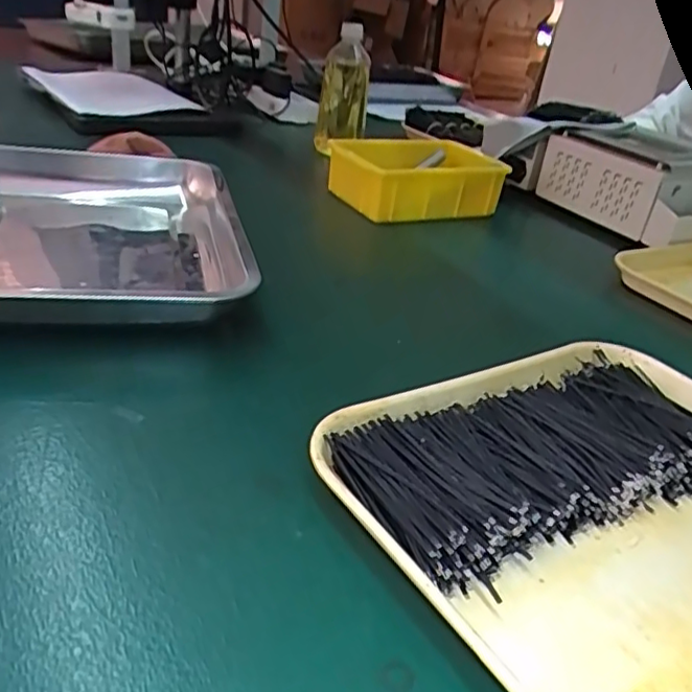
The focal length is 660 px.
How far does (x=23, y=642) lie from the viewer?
25.8 cm

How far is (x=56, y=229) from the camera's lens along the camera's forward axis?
697mm

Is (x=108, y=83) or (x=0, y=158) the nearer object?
(x=0, y=158)

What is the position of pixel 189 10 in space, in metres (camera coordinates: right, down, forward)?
(-0.218, -0.467, 0.917)

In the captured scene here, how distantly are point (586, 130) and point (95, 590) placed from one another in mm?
790

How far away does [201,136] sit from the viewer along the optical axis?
3.199 ft

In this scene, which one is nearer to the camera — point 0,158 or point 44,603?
point 44,603

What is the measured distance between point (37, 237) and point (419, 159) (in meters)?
0.468

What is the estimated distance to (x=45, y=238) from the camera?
2.338 ft

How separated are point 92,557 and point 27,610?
3.5 cm

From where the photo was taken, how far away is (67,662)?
0.254 m

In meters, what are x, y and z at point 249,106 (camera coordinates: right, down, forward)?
(-0.152, -0.377, 1.035)

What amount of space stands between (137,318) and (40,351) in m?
0.074

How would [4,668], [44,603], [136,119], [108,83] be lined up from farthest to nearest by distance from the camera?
[108,83], [136,119], [44,603], [4,668]

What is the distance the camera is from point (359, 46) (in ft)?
2.956

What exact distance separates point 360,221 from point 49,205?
331mm

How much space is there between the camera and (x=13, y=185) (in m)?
0.675

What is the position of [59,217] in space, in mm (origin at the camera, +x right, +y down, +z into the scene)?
(-304, -136, 696)

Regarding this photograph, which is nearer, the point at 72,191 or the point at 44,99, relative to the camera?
the point at 72,191

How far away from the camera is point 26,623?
0.870ft

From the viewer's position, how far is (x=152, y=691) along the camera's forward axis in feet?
0.817

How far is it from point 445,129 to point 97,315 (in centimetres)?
81.7

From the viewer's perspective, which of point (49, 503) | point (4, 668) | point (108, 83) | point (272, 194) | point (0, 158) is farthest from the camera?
point (108, 83)
